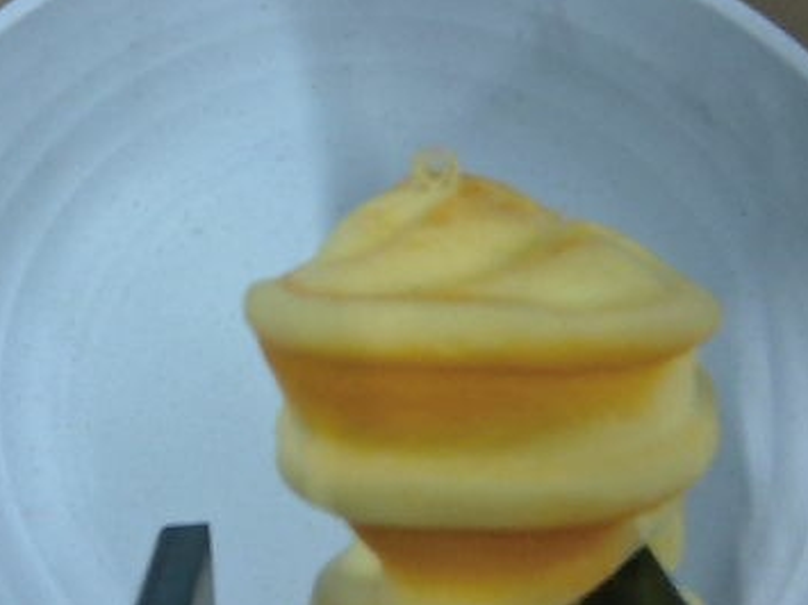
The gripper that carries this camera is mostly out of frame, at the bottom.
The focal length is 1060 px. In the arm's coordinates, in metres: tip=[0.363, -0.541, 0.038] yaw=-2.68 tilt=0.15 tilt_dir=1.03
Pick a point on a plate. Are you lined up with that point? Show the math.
Plate: at (35, 385)
Where the gripper would land: (394, 578)
Offset right in the picture ≈ -0.071 m
Offset up in the picture ≈ 0.014 m
Picture right, in the arm's axes = (cos(yaw), sin(yaw)) = (cos(-2.68), sin(-2.68)) = (-0.895, -0.445)
Picture up, in the arm's axes = (-sin(yaw), cos(yaw)) = (0.445, -0.895)
Move = offset right × picture right + offset up × picture up = -0.071 × (-0.895, -0.445) + 0.014 × (0.445, -0.895) = (0.070, 0.019) m
New position = tip + move = (0.363, -0.541) + (0.070, 0.019) = (0.433, -0.522) m
Distance to move = √(0.070² + 0.019²) = 0.073 m
Lined up (within 0.02 m)? 0.073 ≥ 0.02, so no
